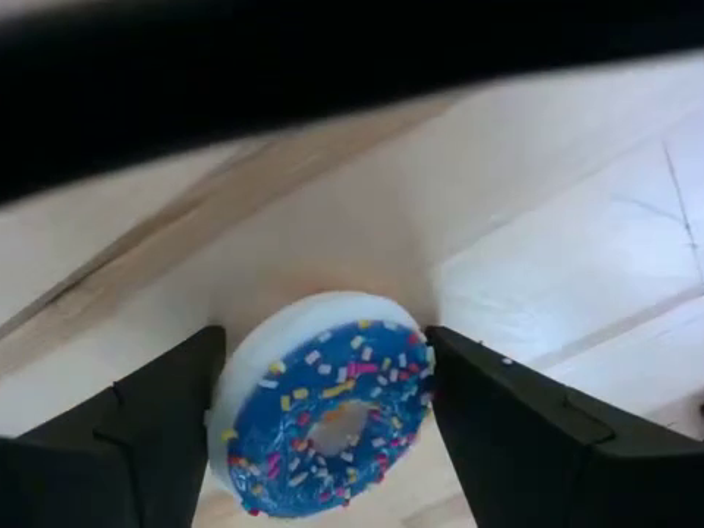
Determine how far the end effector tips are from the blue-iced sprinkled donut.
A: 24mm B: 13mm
A
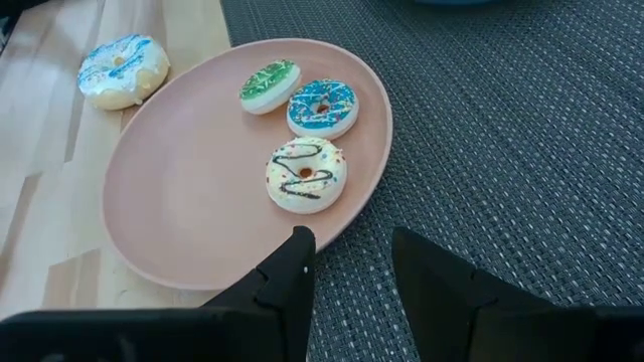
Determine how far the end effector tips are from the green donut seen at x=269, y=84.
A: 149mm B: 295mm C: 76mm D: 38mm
A
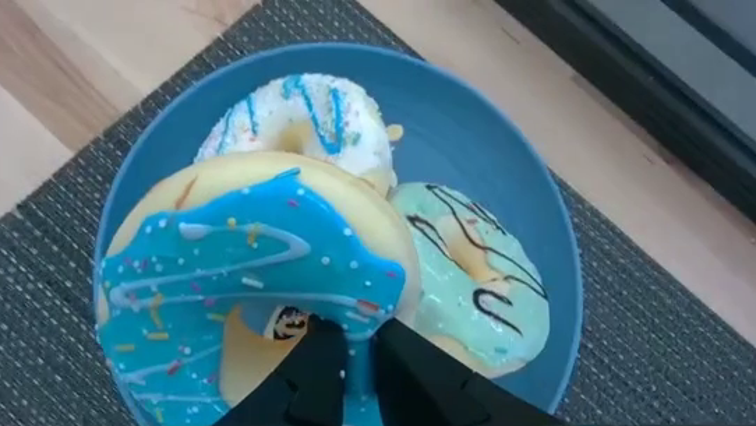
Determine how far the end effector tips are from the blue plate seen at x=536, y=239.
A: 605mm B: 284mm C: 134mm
C
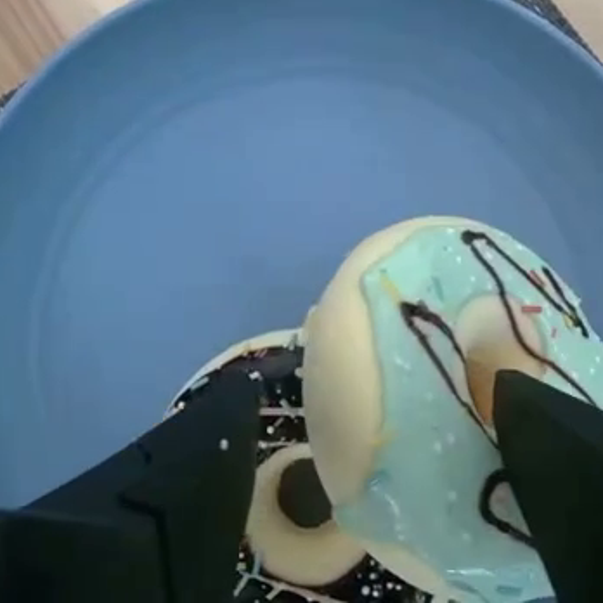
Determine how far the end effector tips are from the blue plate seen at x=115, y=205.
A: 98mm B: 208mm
A
